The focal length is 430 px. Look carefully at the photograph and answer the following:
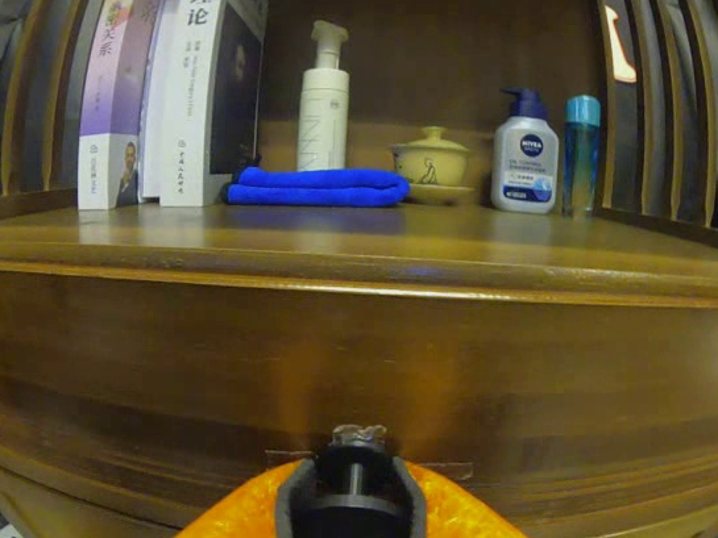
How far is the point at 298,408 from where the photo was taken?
0.138 m

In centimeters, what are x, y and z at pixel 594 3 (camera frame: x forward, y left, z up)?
(38.6, -29.9, 40.2)

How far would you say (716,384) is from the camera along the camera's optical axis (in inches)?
5.11

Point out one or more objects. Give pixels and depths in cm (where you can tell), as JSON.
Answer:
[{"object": "countertop", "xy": [366, 251]}, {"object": "slim blue bottle", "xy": [581, 149], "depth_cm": 37.2}, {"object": "dark round knob", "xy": [353, 508], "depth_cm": 10.3}, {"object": "folded blue cloth", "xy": [316, 187], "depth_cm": 32.0}, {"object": "small lidded pot", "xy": [432, 159], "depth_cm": 37.4}, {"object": "white pump bottle", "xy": [324, 100], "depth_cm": 35.4}]

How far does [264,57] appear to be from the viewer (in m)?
0.435

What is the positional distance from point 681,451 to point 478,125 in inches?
16.72

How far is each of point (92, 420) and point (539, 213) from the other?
1.298 feet

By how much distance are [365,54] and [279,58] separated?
97 mm

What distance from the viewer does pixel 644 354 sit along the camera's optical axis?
5.09 inches

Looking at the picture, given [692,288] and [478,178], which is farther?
[478,178]

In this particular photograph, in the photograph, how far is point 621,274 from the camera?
0.132 meters

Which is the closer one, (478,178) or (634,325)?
(634,325)

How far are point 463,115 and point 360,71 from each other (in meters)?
0.129

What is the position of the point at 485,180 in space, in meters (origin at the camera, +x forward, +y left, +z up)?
(0.465, -0.142, 0.116)

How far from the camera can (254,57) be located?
38.2 cm

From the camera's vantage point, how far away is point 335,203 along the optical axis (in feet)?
1.044

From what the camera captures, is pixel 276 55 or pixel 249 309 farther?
pixel 276 55

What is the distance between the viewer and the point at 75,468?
5.74 inches
